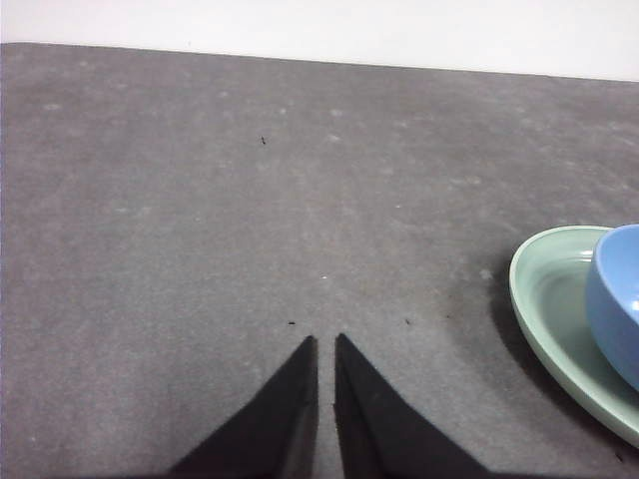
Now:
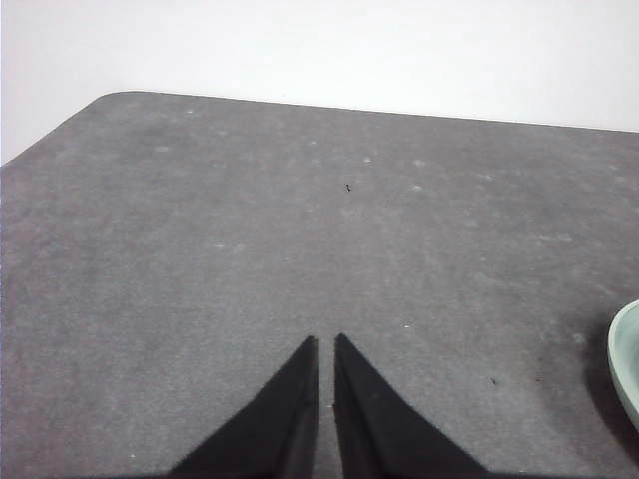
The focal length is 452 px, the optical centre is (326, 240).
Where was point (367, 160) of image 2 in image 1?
[283, 111]
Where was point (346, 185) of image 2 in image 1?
[261, 138]
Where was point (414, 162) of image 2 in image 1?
[331, 111]
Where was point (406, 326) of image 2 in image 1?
[324, 277]
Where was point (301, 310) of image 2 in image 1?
[215, 271]
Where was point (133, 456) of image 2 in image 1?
[35, 439]
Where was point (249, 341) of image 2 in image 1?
[159, 308]
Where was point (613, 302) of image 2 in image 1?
[517, 238]
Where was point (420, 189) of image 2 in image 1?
[337, 139]
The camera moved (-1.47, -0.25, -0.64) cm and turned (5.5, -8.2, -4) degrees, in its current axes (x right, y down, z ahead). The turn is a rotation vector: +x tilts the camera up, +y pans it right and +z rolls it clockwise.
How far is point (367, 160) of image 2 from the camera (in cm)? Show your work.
Same point in image 1: (283, 111)
Lens distortion: small
With the camera's turn undone = (283, 111) rotated by (-5.5, 8.2, 4) degrees = (355, 157)
Shift in x = 355 − 367 = -12 px
Pixels from centre = 355 − 326 = 29 px
Depth = (focal length × move right − pixels from centre × move ahead) ÷ shift = (452 × (-1.47) − 29 × (-0.64)) ÷ (-12) = (-664.44 − (-18.56)) ÷ (-12) = -645.88 ÷ (-12) = 53.8 cm
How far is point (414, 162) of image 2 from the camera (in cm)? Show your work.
Same point in image 1: (331, 111)
Lens distortion: small
With the camera's turn undone = (331, 111) rotated by (-5.5, 8.2, 4) degrees = (403, 158)
Shift in x = 403 − 414 = -11 px
Pixels from centre = 403 − 326 = 77 px
Depth = (focal length × move right − pixels from centre × move ahead) ÷ shift = (452 × (-1.47) − 77 × (-0.64)) ÷ (-11) = (-664.44 − (-49.28)) ÷ (-11) = -615.16 ÷ (-11) = 55.9 cm
